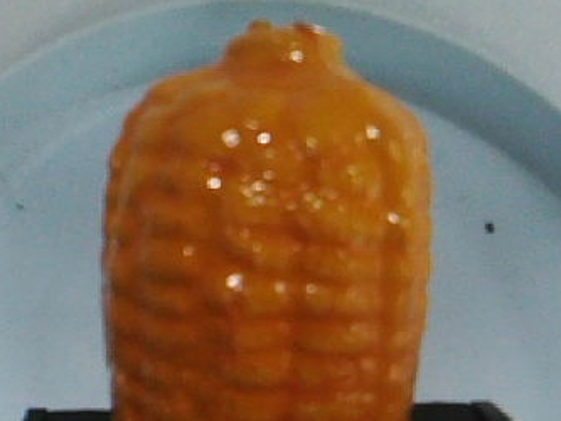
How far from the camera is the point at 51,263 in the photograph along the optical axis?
0.624 ft

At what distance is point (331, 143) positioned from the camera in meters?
0.092

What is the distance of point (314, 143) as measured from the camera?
9.1 cm

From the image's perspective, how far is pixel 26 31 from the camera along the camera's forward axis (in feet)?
0.633

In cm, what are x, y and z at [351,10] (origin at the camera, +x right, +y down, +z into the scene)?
(1.4, -4.1, 17.4)

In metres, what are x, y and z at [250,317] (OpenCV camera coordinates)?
(-0.003, 0.012, 0.089)

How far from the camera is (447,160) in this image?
186mm

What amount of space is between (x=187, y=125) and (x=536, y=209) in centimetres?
11.5

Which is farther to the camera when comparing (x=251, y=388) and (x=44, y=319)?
(x=44, y=319)

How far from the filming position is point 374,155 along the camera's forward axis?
0.095 metres

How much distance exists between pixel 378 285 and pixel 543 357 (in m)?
0.106

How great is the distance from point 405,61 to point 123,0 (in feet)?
0.215

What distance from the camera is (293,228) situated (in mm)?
89

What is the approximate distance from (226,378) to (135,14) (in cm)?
11.9

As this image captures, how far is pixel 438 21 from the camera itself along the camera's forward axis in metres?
0.187

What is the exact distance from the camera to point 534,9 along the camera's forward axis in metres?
0.186

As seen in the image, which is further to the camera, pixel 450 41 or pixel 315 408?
pixel 450 41

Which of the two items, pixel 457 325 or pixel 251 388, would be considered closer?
pixel 251 388

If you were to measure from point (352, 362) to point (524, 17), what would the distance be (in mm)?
119

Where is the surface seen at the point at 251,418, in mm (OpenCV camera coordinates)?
(-3, 23, 91)
